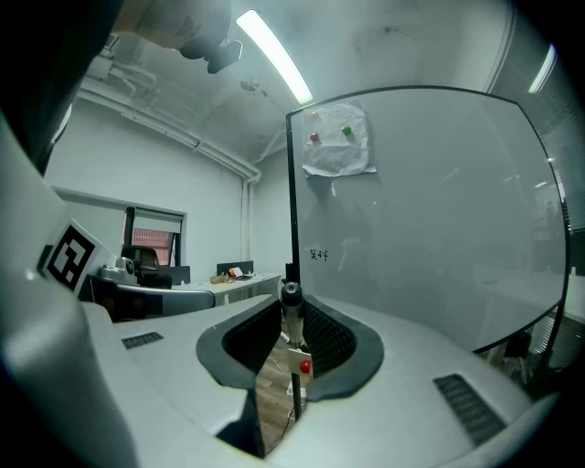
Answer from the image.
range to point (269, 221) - 2611mm
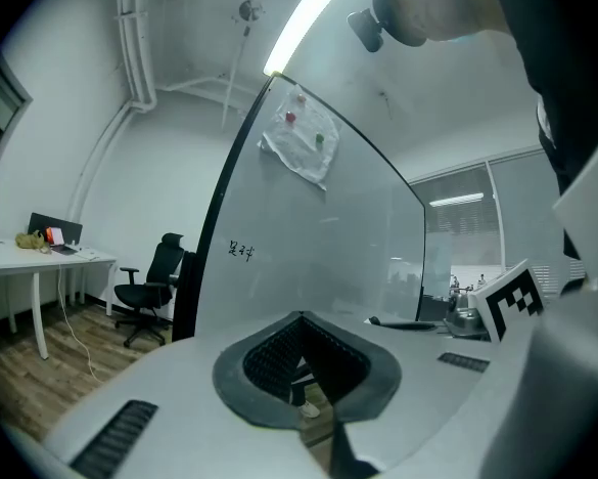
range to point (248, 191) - 294mm
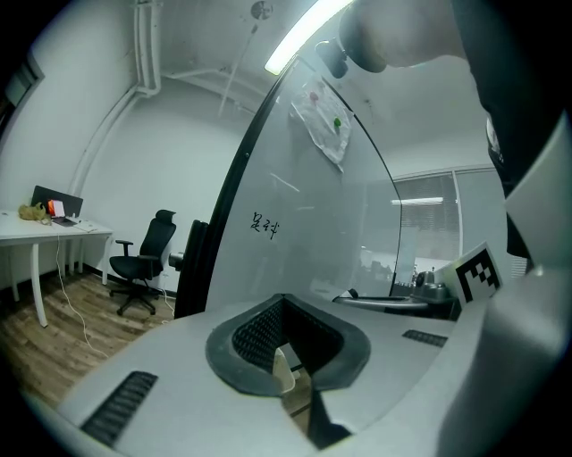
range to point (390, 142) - 1699mm
